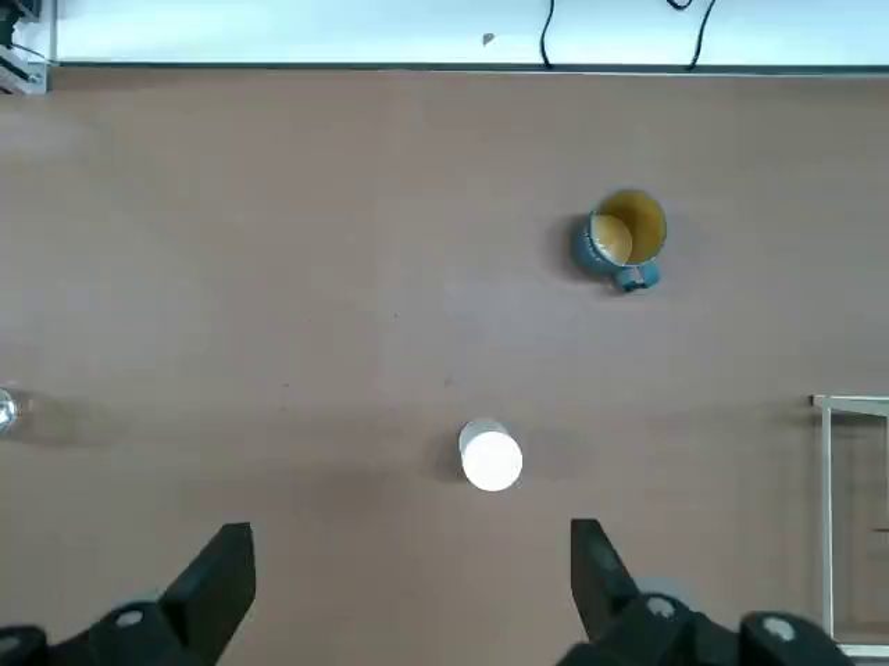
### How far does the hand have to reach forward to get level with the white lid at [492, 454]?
36.1 cm

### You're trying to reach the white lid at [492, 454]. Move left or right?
right

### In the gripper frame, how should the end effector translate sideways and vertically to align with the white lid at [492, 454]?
5.2 cm right, then 10.4 cm down

